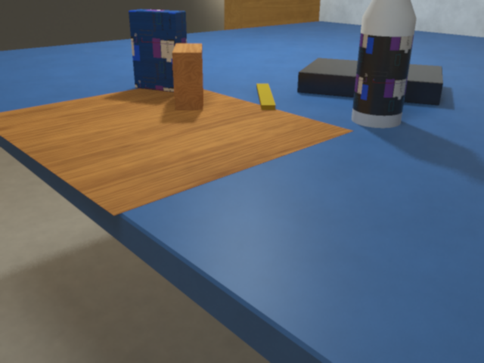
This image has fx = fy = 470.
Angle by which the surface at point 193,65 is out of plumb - 0 deg
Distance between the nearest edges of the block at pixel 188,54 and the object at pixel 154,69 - 1.6cm
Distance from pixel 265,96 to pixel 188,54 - 13.2cm
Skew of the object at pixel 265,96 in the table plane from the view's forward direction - 2 deg
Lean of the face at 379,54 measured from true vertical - 0 deg
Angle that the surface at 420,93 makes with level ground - 90 deg
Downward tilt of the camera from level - 24 deg
